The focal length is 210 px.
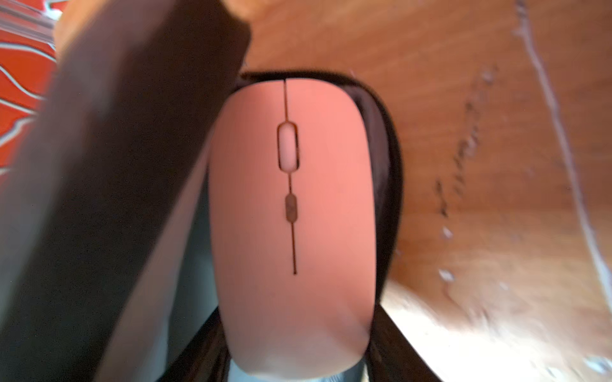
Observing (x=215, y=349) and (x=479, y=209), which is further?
(x=479, y=209)

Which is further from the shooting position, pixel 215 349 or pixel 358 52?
pixel 358 52

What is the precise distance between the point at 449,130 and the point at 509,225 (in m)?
0.04

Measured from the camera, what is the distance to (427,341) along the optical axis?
10.3 cm

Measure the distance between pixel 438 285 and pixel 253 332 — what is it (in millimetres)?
84

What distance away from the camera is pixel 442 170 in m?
0.10

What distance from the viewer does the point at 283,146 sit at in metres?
0.07

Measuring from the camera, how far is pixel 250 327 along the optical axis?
0.228 feet

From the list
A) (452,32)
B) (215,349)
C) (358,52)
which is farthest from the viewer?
(358,52)

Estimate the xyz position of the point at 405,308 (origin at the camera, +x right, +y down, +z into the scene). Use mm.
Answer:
(52, 56, 108)

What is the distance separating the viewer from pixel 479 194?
0.291 ft

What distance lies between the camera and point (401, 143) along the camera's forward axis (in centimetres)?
10.2

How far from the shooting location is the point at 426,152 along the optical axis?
3.83 inches

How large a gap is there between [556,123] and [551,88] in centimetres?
1.1

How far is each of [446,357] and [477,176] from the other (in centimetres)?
7.9

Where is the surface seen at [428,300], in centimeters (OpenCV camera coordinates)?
(6.0, 5.0, 10.2)

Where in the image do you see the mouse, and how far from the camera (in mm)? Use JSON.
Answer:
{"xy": [291, 215], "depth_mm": 68}

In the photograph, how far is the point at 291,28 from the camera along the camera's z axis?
128mm
